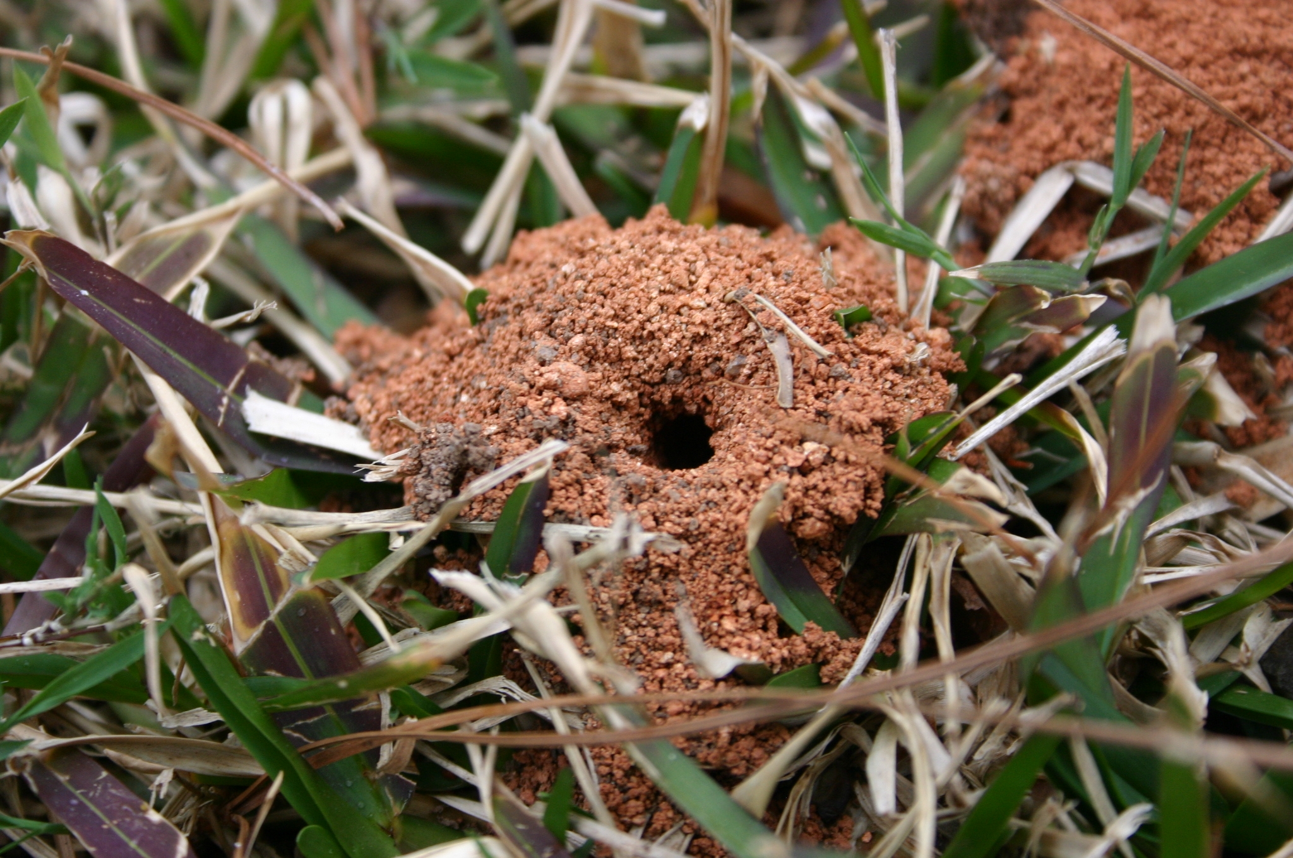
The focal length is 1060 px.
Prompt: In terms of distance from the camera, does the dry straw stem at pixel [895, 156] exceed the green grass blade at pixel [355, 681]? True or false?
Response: True.

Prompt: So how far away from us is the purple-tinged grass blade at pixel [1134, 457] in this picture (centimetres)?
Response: 9.1

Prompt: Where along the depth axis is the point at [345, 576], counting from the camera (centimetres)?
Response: 9.9

